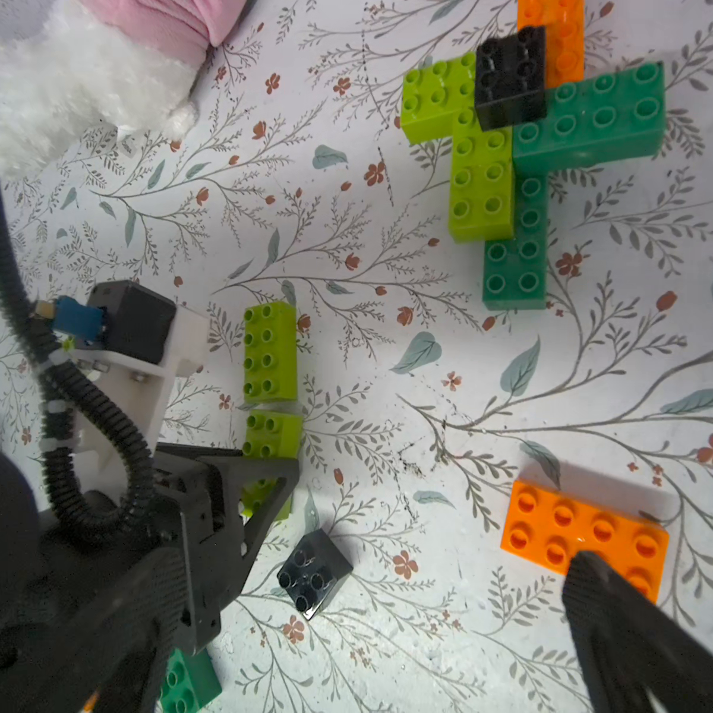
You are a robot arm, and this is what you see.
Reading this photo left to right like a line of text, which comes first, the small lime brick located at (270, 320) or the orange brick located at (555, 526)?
The small lime brick.

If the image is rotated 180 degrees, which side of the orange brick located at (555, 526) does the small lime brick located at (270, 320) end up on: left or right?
Right.

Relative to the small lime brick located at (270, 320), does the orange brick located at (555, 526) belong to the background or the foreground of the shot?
The foreground.

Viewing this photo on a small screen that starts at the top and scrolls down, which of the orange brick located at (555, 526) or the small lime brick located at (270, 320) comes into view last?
The orange brick.

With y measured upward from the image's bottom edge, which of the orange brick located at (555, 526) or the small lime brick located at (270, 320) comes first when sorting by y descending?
The small lime brick.

